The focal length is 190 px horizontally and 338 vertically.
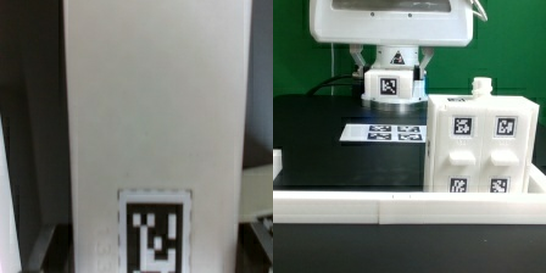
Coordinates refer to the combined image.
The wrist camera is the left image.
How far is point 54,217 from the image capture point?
0.793 feet

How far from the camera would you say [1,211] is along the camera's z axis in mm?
232

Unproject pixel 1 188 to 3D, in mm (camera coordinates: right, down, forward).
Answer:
(-162, 36, 228)

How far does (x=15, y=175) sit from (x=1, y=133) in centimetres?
3.2

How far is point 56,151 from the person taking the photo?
0.759 feet

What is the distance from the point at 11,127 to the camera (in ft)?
0.746

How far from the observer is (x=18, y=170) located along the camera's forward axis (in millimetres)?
234

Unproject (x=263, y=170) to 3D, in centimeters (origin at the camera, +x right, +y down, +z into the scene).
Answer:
(14.9, 2.4, 22.9)

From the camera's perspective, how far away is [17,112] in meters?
0.226

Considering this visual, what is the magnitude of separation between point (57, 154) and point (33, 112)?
38 mm

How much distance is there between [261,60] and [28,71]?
0.263 metres

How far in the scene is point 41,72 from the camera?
220 millimetres

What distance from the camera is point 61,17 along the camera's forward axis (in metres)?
0.212
